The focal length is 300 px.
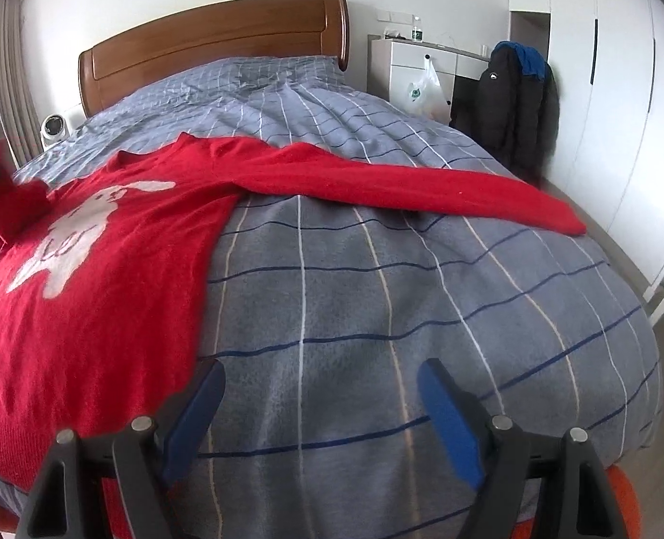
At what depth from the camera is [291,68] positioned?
1242 mm

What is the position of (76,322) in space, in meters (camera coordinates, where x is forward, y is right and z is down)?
(0.136, -0.165, 0.032)

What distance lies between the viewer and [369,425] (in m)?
0.117

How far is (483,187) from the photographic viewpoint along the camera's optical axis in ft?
0.814

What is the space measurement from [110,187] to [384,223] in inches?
13.78

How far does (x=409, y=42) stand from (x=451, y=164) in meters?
1.445

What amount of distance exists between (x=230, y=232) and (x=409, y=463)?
0.189 meters

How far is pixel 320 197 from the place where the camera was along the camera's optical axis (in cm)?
24.4

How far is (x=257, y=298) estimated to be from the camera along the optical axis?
160mm

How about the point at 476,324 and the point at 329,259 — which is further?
the point at 329,259

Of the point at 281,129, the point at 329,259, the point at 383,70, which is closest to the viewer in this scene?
the point at 329,259

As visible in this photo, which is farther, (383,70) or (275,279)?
(383,70)

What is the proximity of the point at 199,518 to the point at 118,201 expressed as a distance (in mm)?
313

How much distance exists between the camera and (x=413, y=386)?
0.128 m

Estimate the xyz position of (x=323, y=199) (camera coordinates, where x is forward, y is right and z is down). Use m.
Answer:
(0.245, -0.007, -0.059)

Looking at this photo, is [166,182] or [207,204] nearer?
[207,204]

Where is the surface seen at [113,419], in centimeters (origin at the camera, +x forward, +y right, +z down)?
(10.3, -10.8, 7.4)

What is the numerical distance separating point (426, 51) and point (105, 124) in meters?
1.613

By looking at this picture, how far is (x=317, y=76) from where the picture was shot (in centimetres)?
117.3

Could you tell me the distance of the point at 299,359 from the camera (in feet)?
0.445

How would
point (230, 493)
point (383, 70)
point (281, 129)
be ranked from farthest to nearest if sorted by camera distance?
point (383, 70) → point (281, 129) → point (230, 493)

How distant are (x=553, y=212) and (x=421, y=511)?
0.875 ft

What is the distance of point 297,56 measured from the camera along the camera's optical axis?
135.1 cm
